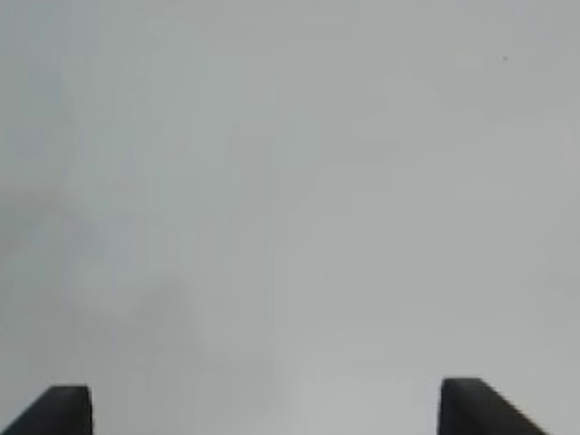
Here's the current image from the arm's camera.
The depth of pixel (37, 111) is 501 millimetres.
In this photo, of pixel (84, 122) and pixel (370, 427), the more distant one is pixel (84, 122).
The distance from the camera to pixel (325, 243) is 437 millimetres.
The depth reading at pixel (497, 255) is 433 millimetres.
